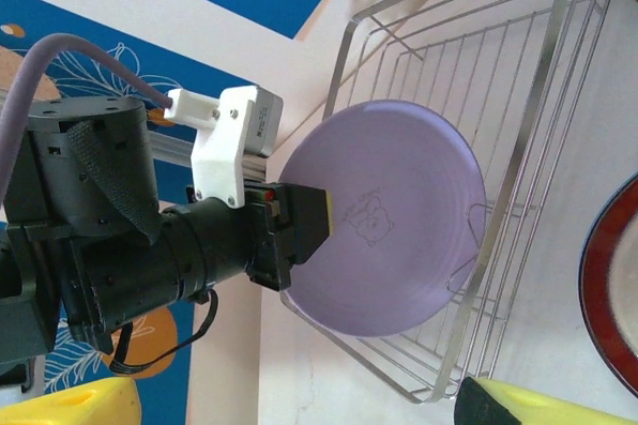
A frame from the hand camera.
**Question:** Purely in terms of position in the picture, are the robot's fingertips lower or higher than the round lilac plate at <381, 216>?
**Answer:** lower

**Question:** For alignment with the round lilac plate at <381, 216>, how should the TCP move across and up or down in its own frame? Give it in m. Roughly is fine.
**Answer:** 0.07 to the right, then 0.07 down

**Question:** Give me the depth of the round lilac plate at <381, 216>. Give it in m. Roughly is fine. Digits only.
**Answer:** 0.37

